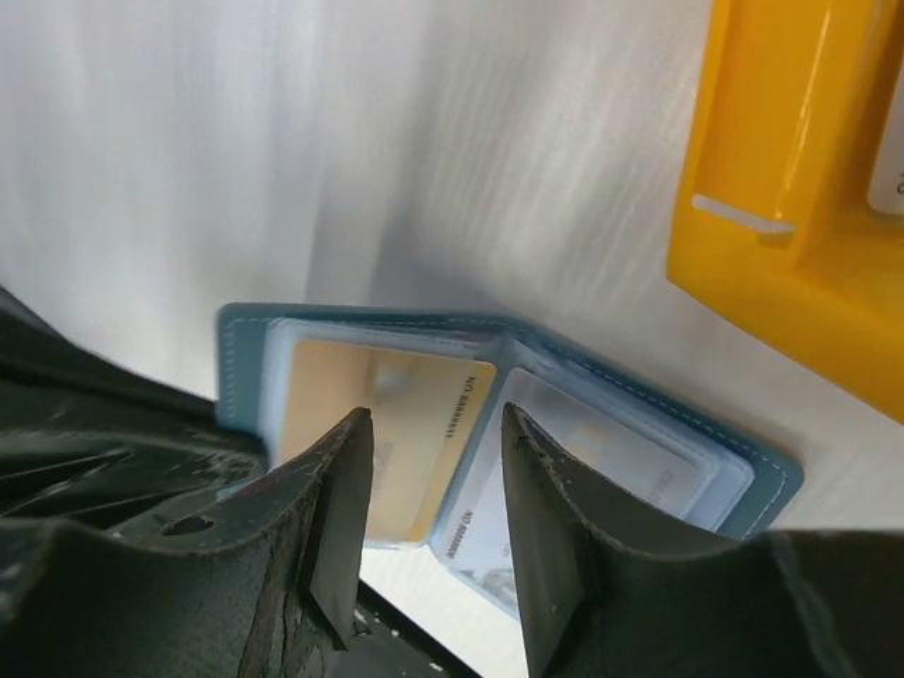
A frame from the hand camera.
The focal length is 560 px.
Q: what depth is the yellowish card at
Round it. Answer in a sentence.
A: The range from the camera to the yellowish card is 16 cm.
